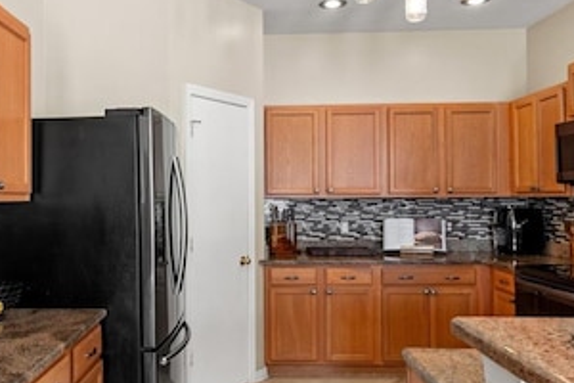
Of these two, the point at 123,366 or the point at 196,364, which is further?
the point at 196,364

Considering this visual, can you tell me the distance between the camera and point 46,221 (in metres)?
2.14

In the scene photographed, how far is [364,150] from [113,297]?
2.62 m

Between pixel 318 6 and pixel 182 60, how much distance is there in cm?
120

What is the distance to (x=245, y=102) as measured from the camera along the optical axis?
146 inches

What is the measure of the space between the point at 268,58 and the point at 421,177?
5.09 feet

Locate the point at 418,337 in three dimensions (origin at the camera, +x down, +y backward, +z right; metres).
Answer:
(1.05, -3.98, 0.91)

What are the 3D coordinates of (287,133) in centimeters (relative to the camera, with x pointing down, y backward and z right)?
(-46, -424, -2)

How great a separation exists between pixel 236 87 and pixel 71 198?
1.76 m

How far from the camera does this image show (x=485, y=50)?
4.60m

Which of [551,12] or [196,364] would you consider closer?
[196,364]

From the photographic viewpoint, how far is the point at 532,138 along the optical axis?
13.3 feet

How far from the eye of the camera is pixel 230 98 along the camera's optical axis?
11.6ft

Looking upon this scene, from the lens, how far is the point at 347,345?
394 cm

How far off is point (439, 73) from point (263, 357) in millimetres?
2664

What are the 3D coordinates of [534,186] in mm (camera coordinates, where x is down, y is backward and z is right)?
(-32, -4006, 1694)

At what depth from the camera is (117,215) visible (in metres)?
2.13

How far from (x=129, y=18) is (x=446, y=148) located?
102 inches

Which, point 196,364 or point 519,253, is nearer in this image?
point 196,364

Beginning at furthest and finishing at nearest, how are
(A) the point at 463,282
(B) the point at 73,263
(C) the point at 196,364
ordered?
(A) the point at 463,282, (C) the point at 196,364, (B) the point at 73,263

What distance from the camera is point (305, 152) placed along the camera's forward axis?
13.9 ft

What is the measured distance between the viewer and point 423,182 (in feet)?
14.1

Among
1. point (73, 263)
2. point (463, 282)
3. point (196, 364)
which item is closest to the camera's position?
point (73, 263)
